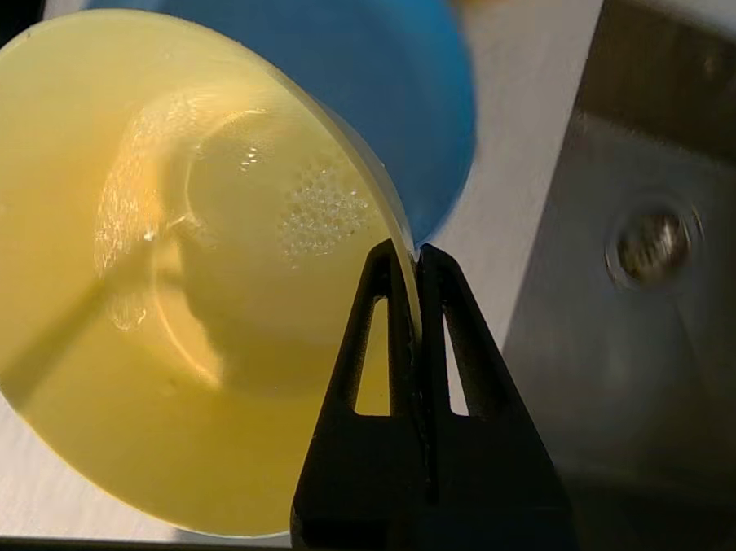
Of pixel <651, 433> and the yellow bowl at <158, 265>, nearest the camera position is the yellow bowl at <158, 265>.
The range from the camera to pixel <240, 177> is 178 mm.
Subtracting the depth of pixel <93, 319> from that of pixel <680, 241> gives 432 mm.
